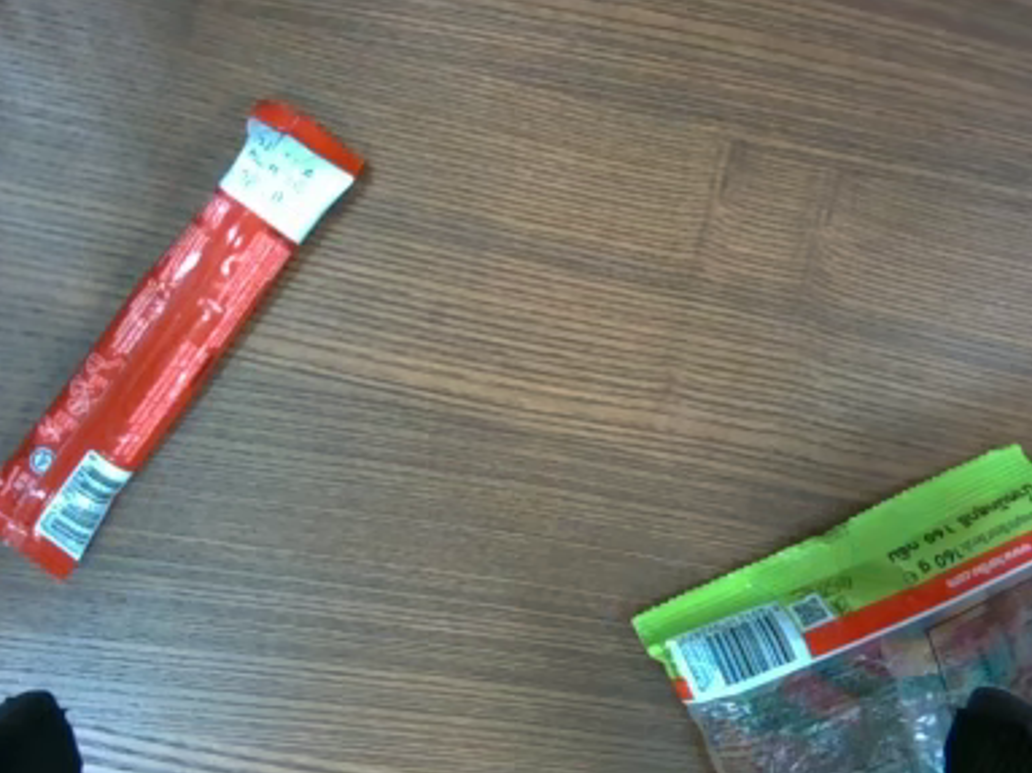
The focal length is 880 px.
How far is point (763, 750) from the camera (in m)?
0.27
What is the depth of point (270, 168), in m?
0.24
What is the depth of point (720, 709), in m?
0.27
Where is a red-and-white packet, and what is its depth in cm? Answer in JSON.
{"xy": [44, 499], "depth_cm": 25.2}
